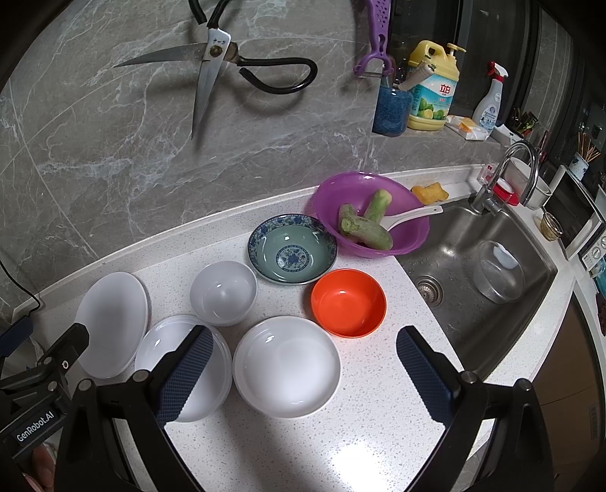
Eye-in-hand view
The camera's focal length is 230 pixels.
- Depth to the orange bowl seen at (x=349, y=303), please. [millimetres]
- Depth: 379 mm.
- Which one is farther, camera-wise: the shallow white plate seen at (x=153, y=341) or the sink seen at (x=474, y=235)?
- That would be the sink.
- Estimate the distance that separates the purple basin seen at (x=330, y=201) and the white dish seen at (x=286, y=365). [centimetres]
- Close to 29.8 cm.
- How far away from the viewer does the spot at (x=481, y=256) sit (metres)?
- Maybe 0.630 m.
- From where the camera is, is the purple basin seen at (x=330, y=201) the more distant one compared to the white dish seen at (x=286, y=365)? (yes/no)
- yes
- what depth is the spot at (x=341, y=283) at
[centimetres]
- About 38.5 cm.
